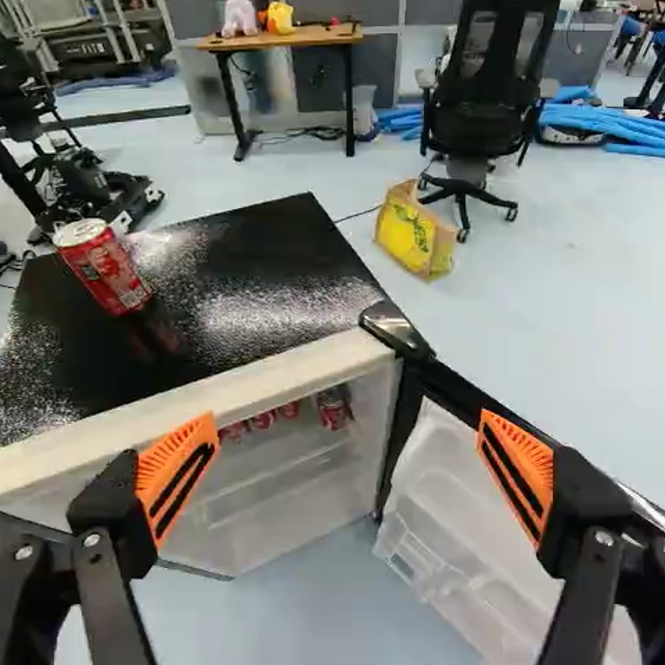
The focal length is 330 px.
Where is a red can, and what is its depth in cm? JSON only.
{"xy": [107, 269], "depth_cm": 36.8}
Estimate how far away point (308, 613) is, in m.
0.848
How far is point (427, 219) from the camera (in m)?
1.514
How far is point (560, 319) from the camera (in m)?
1.447
